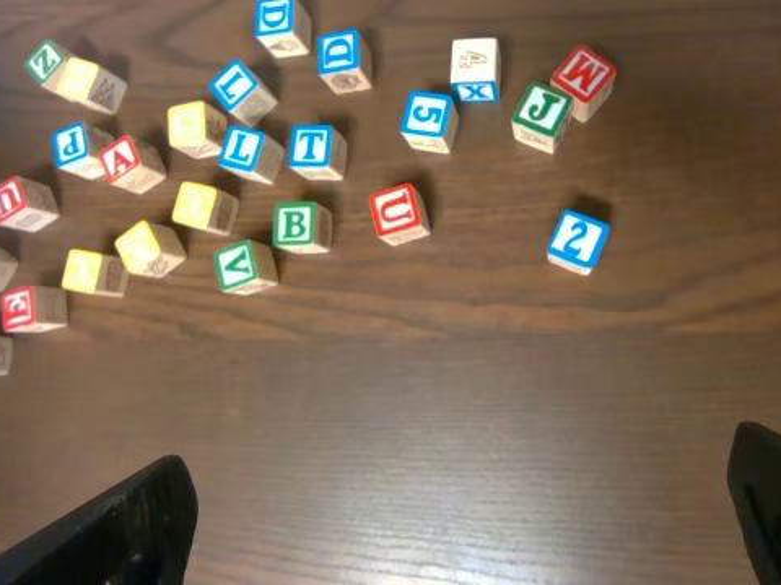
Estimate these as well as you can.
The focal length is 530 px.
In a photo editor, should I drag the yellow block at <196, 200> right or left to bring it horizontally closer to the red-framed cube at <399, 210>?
right
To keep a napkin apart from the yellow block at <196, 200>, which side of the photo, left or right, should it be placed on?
right
